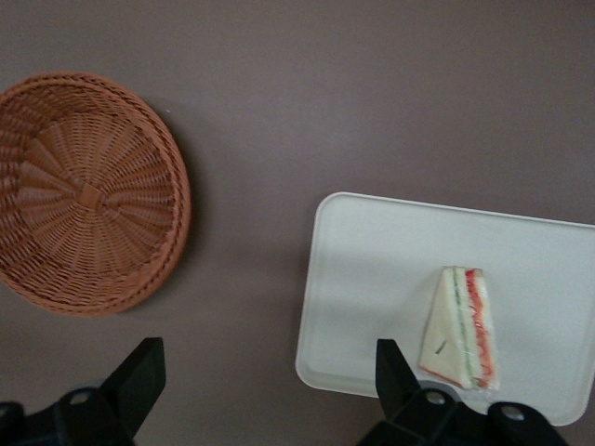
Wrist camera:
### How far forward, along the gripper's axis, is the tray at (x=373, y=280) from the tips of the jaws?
The tray at (x=373, y=280) is 0.30 meters ahead.

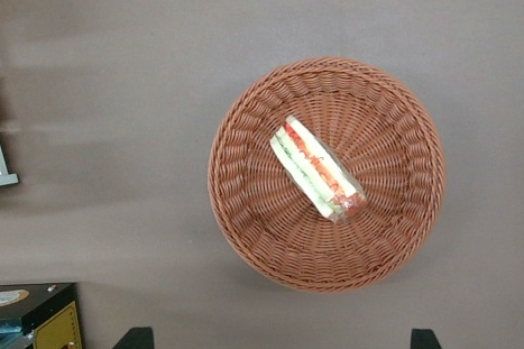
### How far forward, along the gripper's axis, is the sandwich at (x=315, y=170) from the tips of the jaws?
The sandwich at (x=315, y=170) is 0.33 meters ahead.

